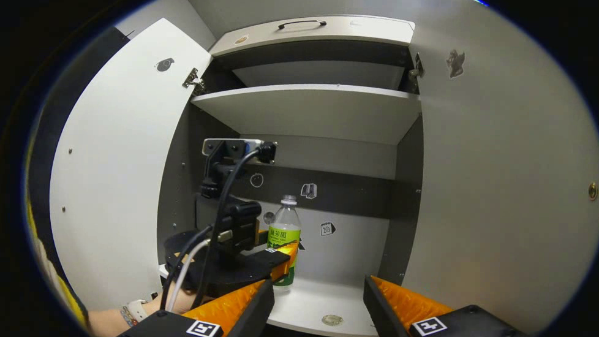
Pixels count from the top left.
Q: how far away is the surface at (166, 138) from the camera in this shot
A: 329 mm.
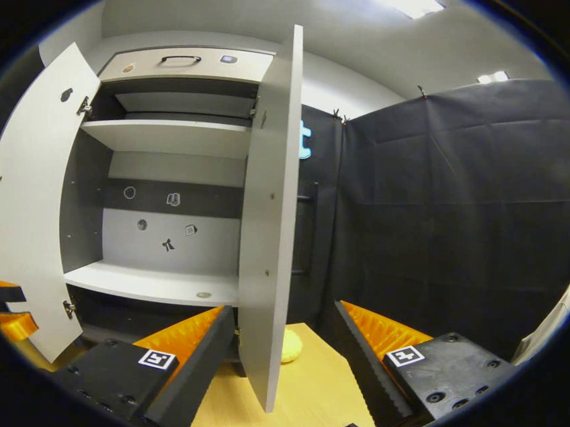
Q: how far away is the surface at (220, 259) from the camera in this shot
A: 643 mm.
